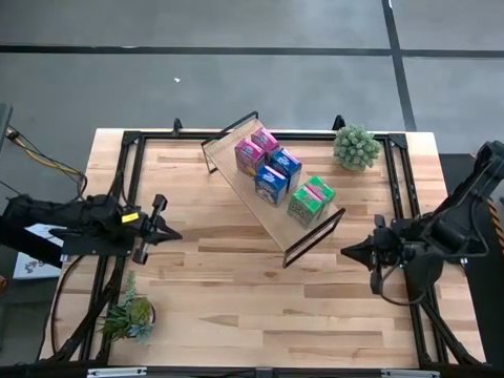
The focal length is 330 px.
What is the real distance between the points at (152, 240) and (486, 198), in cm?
76.7
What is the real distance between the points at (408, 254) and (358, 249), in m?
0.111
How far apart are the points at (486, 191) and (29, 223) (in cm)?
114.8
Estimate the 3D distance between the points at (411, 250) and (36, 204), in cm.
92.5
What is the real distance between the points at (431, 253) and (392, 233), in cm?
8.9
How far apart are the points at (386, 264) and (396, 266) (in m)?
0.020
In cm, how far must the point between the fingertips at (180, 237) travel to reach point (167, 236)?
3.2
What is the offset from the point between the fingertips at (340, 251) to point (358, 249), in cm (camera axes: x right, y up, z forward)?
3.7, 0.8, -1.9
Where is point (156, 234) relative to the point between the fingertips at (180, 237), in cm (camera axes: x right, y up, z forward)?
-5.5, 1.0, -1.6
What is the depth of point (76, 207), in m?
0.862
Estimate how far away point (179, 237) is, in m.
0.855
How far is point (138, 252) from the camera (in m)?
0.818
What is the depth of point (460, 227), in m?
0.675
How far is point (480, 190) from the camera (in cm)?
69.8
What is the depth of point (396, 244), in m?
0.719
